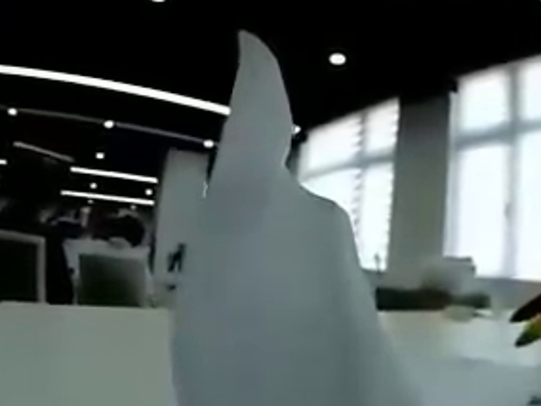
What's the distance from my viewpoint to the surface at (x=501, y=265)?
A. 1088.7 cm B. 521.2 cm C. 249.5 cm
C
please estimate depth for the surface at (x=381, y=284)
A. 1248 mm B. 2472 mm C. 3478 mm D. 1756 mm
C
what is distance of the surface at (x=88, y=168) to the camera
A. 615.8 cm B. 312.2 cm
A
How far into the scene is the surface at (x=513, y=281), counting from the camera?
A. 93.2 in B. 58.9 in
A
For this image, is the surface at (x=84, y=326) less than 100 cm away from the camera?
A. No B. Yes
B
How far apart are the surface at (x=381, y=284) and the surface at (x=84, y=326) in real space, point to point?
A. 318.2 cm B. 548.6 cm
A
